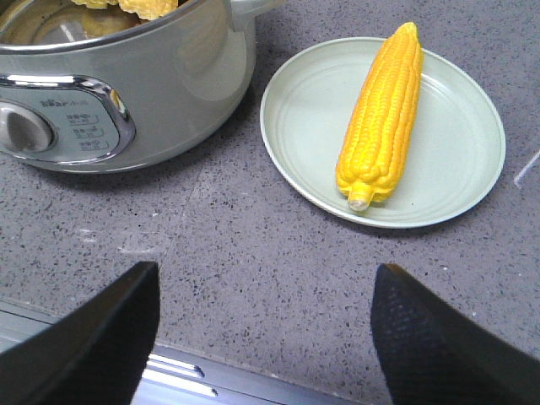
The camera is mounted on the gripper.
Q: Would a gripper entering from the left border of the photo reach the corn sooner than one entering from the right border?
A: no
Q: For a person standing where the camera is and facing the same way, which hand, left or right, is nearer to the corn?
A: right
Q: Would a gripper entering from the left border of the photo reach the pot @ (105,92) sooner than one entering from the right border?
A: yes
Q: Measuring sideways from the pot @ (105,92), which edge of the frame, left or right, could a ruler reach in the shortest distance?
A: left
